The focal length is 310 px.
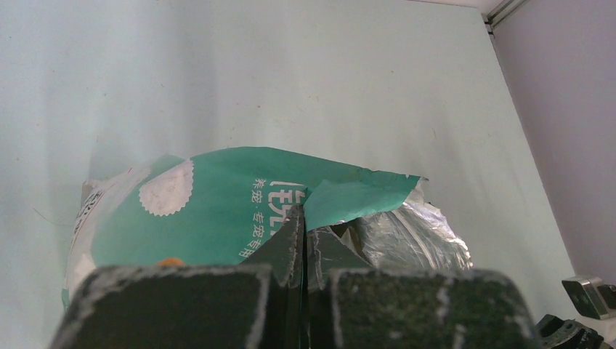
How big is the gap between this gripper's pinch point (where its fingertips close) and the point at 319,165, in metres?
0.028

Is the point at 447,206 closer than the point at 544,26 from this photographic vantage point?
Yes

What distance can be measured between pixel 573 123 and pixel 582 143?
0.044 m

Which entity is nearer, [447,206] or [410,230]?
[410,230]

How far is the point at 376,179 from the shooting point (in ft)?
0.479

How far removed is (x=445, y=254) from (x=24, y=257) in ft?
1.475

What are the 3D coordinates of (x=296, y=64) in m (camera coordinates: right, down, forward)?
(-0.025, -0.194, 0.549)

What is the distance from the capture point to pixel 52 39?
17.08 inches

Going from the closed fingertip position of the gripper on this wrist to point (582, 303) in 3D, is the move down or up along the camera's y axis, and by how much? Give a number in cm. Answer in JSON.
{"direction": "down", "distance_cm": 12.7}

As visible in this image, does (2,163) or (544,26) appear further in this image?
(544,26)

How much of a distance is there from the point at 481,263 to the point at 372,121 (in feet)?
1.053

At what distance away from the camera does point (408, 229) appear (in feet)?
0.535

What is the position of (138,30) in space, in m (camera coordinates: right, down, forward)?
(-0.264, -0.221, 0.476)

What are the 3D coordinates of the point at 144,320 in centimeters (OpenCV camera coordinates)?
(-1.7, 1.5, 3.1)

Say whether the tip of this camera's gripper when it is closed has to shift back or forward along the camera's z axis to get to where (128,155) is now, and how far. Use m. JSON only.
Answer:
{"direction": "forward", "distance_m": 0.274}

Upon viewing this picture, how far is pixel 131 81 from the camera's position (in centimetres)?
45.2

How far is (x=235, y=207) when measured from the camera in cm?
15.9

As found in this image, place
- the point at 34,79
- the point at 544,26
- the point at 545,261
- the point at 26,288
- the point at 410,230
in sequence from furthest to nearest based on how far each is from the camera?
the point at 544,26, the point at 545,261, the point at 34,79, the point at 26,288, the point at 410,230

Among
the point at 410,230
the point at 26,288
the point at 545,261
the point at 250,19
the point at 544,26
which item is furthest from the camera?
the point at 544,26

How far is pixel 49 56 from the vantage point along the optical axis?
16.79 inches

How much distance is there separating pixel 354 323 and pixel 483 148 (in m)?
0.703

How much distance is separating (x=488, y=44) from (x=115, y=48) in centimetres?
77.4

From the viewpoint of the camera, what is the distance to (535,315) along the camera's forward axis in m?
0.565

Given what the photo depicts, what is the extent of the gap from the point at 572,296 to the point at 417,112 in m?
0.372

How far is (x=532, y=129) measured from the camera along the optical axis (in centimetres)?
72.0

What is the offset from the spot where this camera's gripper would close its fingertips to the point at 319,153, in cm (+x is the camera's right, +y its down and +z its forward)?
(1.8, -5.5, 36.6)

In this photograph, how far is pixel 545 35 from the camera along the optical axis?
0.684 metres
